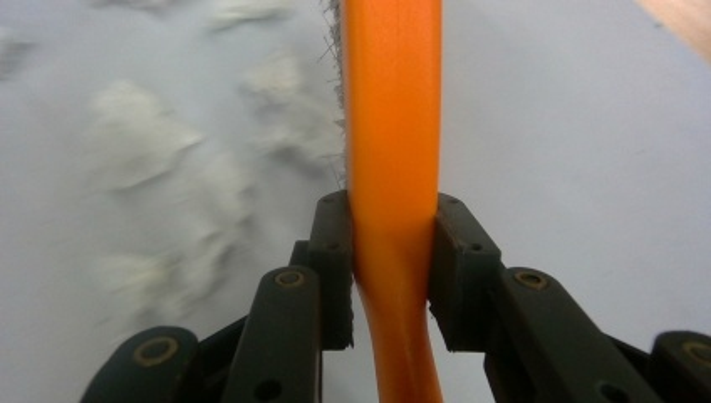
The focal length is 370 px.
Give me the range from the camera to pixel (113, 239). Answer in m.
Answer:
About 0.185 meters.
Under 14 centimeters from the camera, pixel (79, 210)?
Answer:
Nope.
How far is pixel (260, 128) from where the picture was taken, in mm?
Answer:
About 195 millimeters.
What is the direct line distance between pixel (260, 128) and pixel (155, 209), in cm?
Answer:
About 6.9 centimeters.
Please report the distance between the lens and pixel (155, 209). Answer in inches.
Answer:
About 7.4 inches.
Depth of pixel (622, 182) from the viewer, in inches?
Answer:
About 8.0 inches.
